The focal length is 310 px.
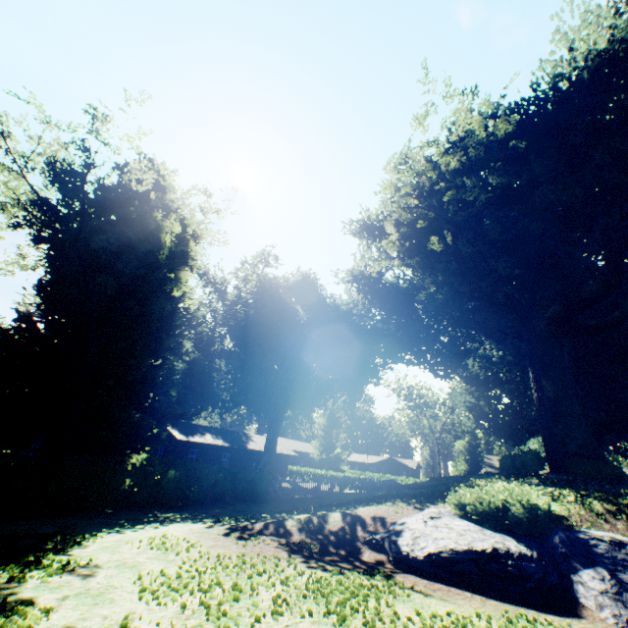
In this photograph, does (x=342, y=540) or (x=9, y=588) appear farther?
(x=342, y=540)

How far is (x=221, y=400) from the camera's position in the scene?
37906 millimetres

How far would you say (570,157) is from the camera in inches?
746

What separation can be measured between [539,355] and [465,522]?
20.1 meters

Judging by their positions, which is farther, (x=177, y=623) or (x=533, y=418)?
(x=533, y=418)

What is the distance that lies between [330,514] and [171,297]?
19218mm

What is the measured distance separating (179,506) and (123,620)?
50.5 ft

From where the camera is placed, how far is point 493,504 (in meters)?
9.23

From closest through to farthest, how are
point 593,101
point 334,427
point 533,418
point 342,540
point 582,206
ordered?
1. point 342,540
2. point 593,101
3. point 582,206
4. point 533,418
5. point 334,427

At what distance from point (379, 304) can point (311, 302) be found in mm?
8081

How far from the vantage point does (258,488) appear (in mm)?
23109

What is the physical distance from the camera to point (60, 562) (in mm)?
6000

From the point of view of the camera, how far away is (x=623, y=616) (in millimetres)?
6398

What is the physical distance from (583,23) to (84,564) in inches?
1067

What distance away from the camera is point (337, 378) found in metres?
40.7

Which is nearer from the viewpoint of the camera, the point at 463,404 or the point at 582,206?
the point at 582,206

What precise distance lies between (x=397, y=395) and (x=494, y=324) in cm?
4294

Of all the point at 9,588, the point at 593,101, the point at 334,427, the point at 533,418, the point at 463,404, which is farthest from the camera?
the point at 334,427

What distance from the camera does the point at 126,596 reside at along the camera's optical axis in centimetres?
503

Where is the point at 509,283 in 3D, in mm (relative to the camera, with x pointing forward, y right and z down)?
(23156, 14436, -2279)

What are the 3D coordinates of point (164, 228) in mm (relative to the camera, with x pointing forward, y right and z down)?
(16859, -8035, -4610)

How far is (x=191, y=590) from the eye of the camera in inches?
211

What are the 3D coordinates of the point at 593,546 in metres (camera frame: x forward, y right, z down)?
(7.64, 6.79, 5.64)
